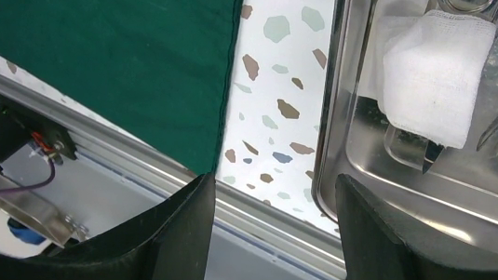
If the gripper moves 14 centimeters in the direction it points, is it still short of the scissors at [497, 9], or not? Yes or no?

no

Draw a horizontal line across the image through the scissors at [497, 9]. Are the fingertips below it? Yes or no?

yes

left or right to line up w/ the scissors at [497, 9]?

right

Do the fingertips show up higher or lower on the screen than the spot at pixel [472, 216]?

higher

